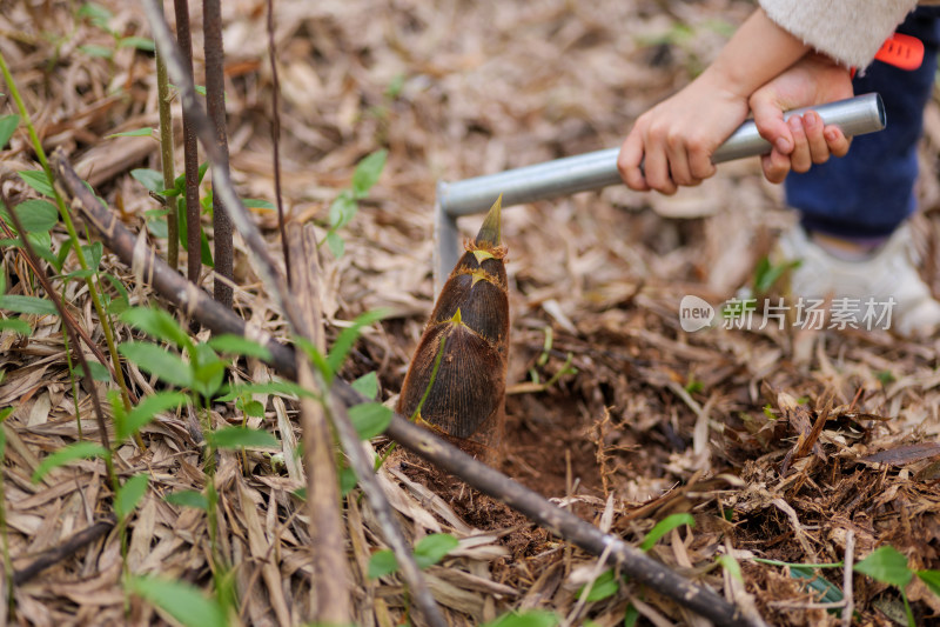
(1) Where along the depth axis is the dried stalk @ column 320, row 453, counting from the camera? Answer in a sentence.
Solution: The depth of the dried stalk @ column 320, row 453 is 63.2 cm.
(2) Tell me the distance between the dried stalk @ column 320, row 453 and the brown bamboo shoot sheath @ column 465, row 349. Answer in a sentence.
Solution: Between the dried stalk @ column 320, row 453 and the brown bamboo shoot sheath @ column 465, row 349, the distance is 20.6 cm.
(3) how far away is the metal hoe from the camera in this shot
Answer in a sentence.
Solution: From the viewpoint of this photo, the metal hoe is 93.9 cm away.
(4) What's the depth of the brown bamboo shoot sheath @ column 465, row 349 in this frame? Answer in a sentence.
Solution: The depth of the brown bamboo shoot sheath @ column 465, row 349 is 80.6 cm.
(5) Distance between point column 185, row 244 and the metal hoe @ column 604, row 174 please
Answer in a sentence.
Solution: The distance from point column 185, row 244 to the metal hoe @ column 604, row 174 is 39.4 cm.
